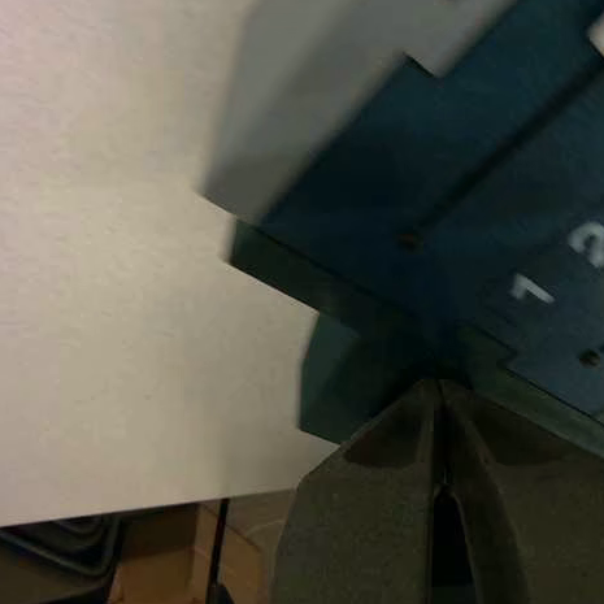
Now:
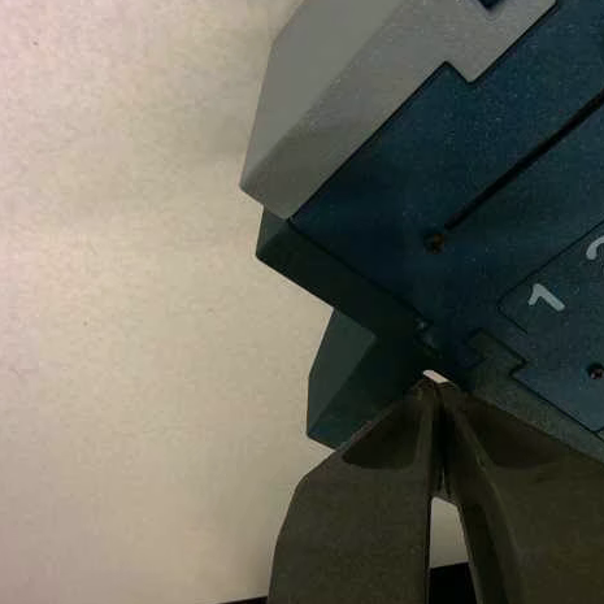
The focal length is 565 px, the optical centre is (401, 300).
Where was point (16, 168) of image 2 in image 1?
out of view
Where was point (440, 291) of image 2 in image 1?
moved
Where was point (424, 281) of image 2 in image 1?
moved
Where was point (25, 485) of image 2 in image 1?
out of view
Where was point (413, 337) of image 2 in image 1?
moved
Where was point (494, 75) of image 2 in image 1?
moved
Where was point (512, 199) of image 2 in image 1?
moved
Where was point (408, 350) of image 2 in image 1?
moved
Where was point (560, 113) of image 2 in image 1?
moved
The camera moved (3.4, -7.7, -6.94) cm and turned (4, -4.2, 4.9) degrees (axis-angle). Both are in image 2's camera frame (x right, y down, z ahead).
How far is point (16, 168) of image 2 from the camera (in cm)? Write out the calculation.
In image 1: out of view, so can't triangulate
Depth ≈ 17.1 cm
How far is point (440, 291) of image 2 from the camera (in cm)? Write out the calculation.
In image 1: it moved, so can't triangulate
Depth ≈ 10.7 cm
